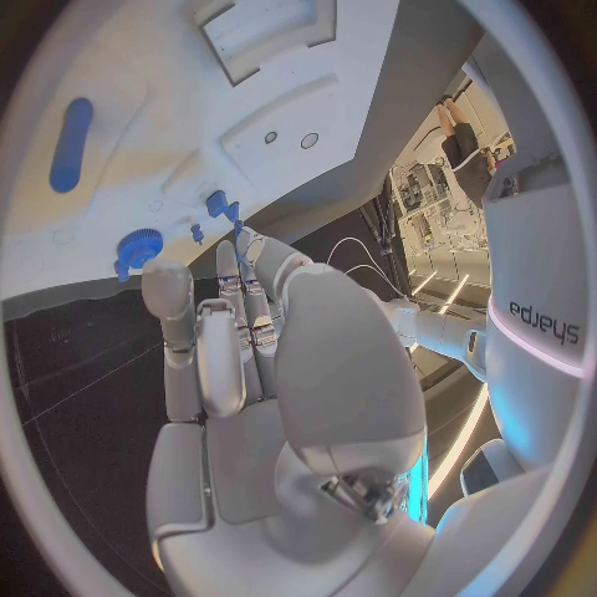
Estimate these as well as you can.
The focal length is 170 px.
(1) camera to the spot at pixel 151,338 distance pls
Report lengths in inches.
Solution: approximately 23 in
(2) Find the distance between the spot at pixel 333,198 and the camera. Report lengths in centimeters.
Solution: approximately 38 cm
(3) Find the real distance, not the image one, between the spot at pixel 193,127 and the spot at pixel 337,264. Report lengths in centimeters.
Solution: approximately 61 cm
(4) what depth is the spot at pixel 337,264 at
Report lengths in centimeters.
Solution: approximately 64 cm
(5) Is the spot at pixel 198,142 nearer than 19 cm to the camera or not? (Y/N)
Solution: Y
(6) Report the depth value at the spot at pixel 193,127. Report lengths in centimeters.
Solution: approximately 8 cm
